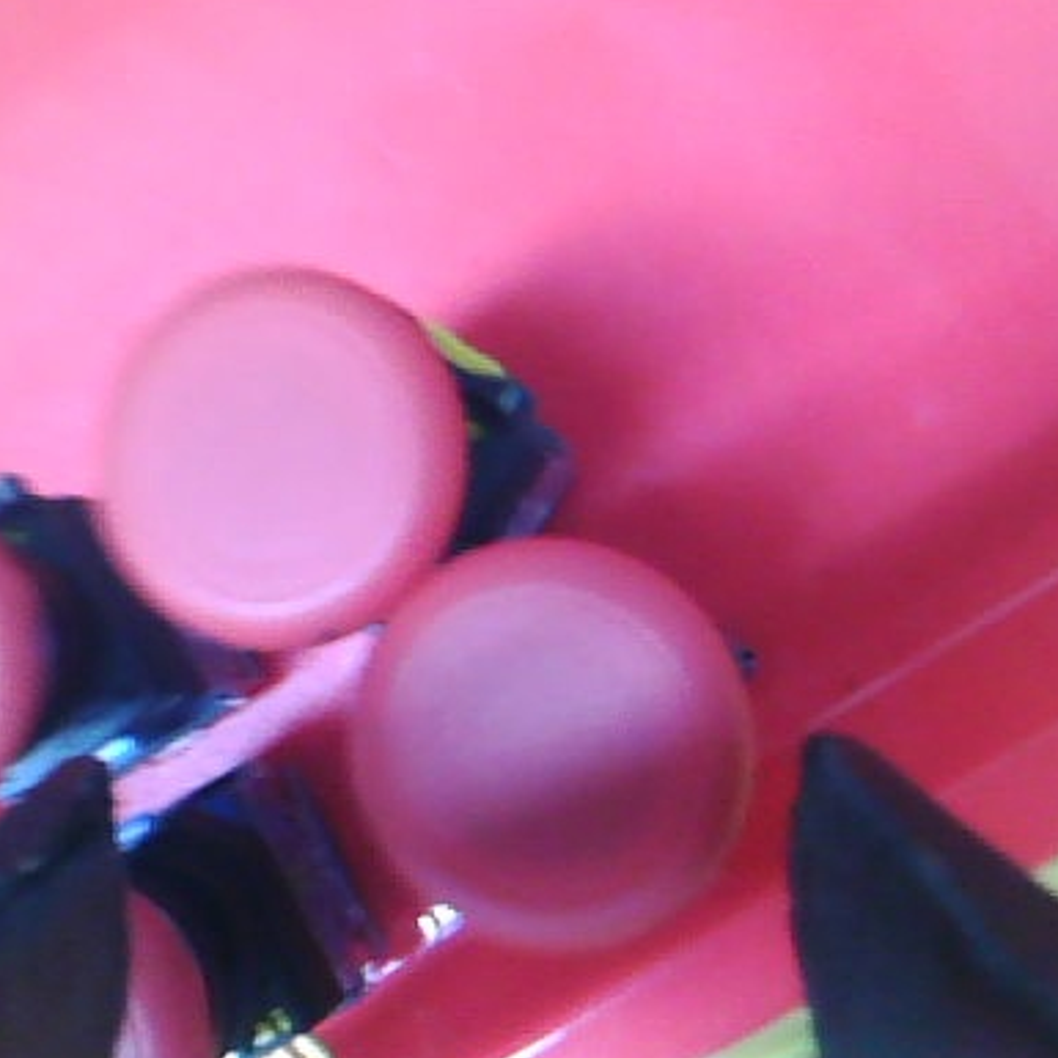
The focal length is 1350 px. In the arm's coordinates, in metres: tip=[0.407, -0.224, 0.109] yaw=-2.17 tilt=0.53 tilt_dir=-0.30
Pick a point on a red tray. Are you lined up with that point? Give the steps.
Red tray: at (880, 199)
Going straight down, the gripper lands at: (498, 841)
Gap right in the image ≈ 0.047 m
Gap up in the image ≈ 0.083 m
Image right, in the arm's axes = (cos(yaw), sin(yaw)) = (cos(-2.17), sin(-2.17)) = (-0.564, -0.826)
Image up, in the arm's axes = (-sin(yaw), cos(yaw)) = (0.826, -0.564)
Move = gap right × image right + gap up × image up = 0.047 × (-0.564, -0.826) + 0.083 × (0.826, -0.564) = (0.042, -0.086) m
New position = tip + move = (0.407, -0.224) + (0.042, -0.086) = (0.449, -0.310) m
Length of the move = √(0.042² + (-0.086)²) = 0.096 m
Lined up (within 0.02 m)? 0.096 ≥ 0.02, so no
